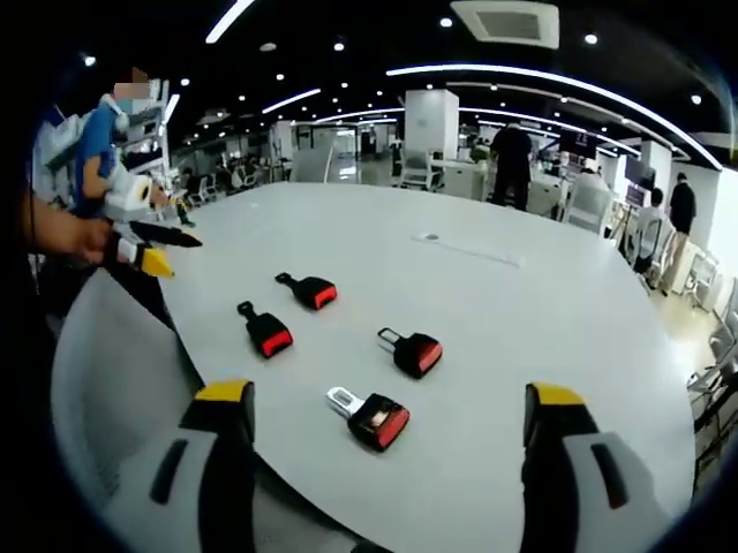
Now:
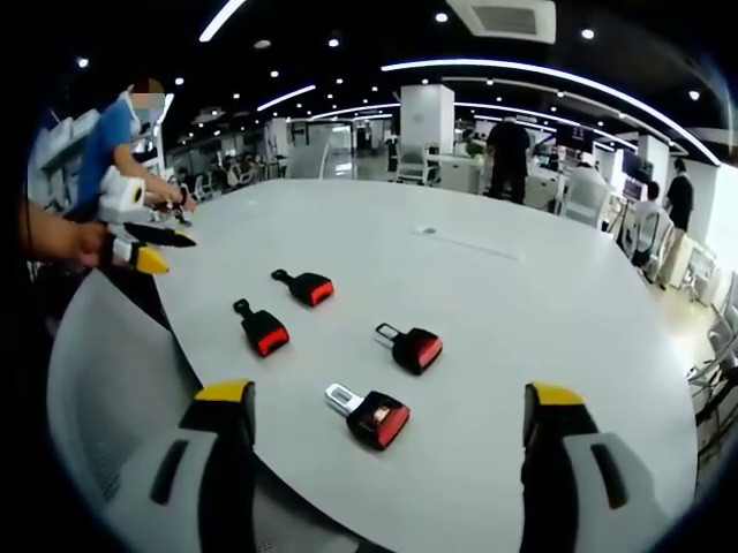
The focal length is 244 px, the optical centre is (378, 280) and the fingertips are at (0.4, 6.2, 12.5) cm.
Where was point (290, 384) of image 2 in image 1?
[293, 385]
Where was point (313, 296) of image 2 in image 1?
[316, 300]
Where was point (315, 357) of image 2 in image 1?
[318, 360]
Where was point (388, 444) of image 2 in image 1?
[388, 445]
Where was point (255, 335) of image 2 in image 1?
[259, 337]
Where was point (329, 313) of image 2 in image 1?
[332, 317]
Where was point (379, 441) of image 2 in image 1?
[380, 443]
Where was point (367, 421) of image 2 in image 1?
[367, 423]
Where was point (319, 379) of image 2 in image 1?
[322, 381]
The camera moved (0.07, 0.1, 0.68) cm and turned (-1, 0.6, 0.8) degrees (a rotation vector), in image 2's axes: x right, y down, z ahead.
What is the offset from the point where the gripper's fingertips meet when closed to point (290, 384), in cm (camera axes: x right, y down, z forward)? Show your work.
Same point in image 1: (293, 385)
Lens distortion: too large to triangulate
Depth by eye ≈ 25.8 cm
Right of the camera ≈ -10.5 cm
Down from the camera ≈ 12.5 cm
From the fingertips = (right, down, depth) − fingertips = (-10.5, 12.5, 25.8) − (0.4, 6.2, 12.5) = (-10.9, 6.3, 13.3) cm
Is that point where the fingertips would close? no
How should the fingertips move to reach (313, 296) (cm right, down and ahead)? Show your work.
Same point in image 1: (316, 300)
Lens distortion: small
Without the rotation = (316, 300) rotated by (1, -0.6, -0.8) degrees = (314, 297)
Parallax in x = 314 − 313 = 1 px, too small to triangulate
Depth by eye ≈ 37.1 cm
Right of the camera ≈ -10.2 cm
Down from the camera ≈ 2.6 cm
From the fingertips = (right, down, depth) − fingertips = (-10.2, 2.6, 37.1) − (0.4, 6.2, 12.5) = (-10.6, -3.6, 24.6) cm
Is that point where the fingertips would close? no
